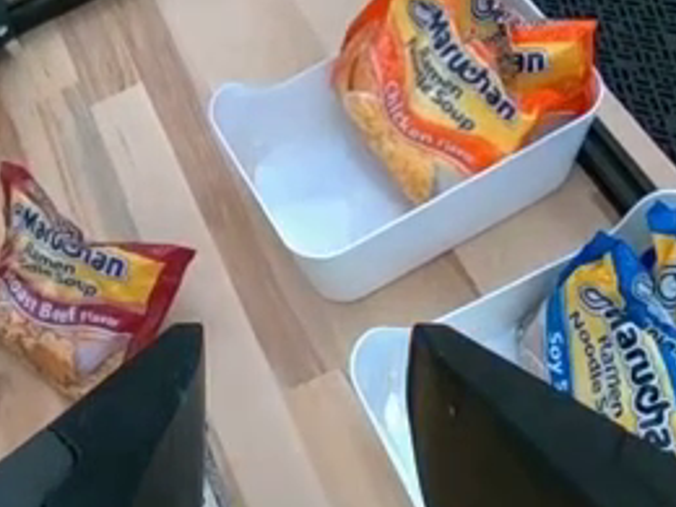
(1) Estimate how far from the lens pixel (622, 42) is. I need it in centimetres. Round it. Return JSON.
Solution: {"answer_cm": 91}
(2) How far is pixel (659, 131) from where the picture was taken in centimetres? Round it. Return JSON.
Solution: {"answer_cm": 86}
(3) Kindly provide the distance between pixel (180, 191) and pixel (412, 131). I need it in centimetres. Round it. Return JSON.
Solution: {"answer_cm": 17}
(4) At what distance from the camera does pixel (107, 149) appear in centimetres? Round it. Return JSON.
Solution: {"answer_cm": 60}
